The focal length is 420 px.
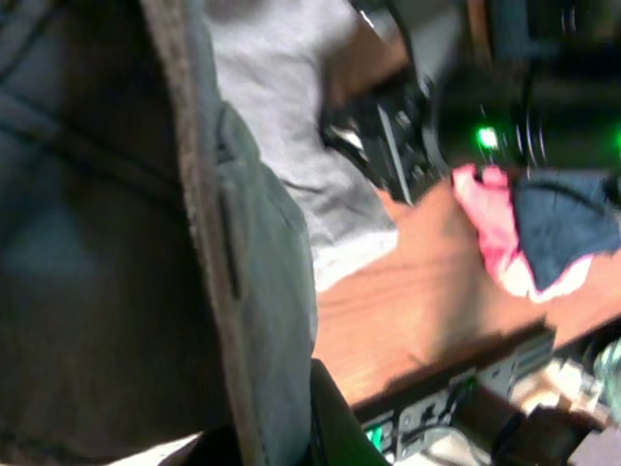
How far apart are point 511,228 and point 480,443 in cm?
22.8

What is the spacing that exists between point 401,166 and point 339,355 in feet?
0.74

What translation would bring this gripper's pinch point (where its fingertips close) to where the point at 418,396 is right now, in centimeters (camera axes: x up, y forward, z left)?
(-13.8, 35.4, -12.0)

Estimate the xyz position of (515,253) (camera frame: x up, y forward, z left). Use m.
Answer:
(-0.022, 0.479, -0.226)

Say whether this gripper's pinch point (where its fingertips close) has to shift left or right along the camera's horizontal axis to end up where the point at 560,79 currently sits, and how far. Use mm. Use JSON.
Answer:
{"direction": "right", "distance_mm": 106}

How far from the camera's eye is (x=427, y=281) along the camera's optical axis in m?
0.44

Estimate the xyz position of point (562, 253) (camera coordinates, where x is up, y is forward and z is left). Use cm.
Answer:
(-2.3, 48.9, -28.2)

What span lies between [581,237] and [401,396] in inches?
10.81

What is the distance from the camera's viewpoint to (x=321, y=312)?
0.37 meters

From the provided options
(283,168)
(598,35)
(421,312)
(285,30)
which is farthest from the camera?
(421,312)

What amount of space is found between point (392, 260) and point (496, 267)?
15.1 cm

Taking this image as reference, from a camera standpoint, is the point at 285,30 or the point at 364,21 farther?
the point at 364,21

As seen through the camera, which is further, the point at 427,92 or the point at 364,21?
the point at 364,21

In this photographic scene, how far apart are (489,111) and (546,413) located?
347 mm

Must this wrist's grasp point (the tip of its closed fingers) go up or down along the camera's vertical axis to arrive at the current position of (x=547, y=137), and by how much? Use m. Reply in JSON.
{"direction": "up", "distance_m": 0.073}

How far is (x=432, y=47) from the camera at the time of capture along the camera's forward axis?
217 mm

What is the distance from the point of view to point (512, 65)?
189mm

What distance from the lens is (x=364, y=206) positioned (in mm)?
361

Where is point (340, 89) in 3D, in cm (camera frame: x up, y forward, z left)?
(10.9, 32.2, -2.3)

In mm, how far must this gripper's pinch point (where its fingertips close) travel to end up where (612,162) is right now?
158

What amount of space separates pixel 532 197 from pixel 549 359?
276 millimetres

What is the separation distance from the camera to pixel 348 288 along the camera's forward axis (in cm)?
38.2

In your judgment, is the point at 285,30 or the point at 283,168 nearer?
the point at 285,30

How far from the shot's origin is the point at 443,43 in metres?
0.22

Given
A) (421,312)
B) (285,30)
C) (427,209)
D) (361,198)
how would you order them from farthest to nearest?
(421,312) → (427,209) → (361,198) → (285,30)

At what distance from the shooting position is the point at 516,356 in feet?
1.77

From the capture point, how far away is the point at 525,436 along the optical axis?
41.0 centimetres
